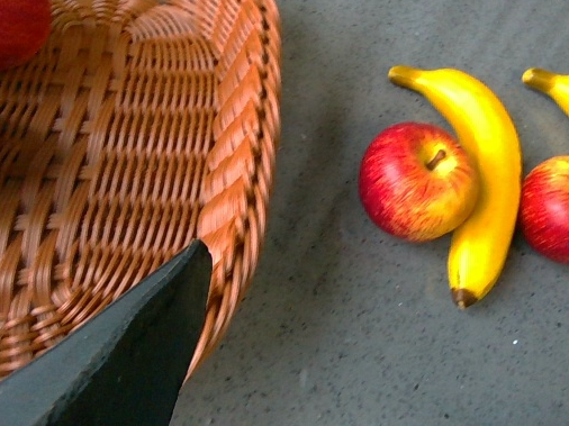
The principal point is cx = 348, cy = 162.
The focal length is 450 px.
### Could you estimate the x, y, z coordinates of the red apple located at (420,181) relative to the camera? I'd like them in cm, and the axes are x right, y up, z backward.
(4.0, -1.0, -25.1)

